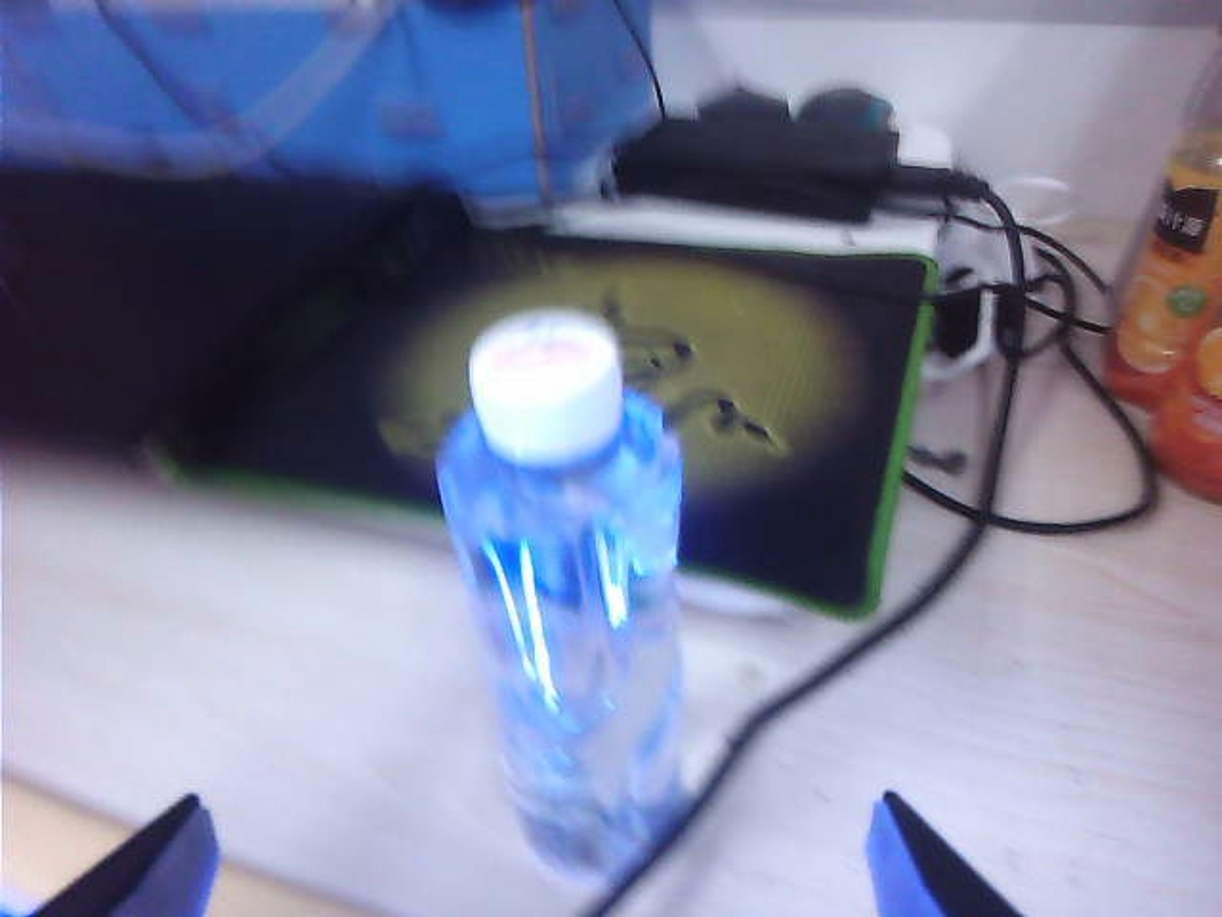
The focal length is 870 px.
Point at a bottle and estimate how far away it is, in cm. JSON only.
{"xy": [568, 595], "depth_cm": 18.7}
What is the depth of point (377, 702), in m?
0.326
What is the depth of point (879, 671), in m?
0.325
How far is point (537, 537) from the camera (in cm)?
18.4
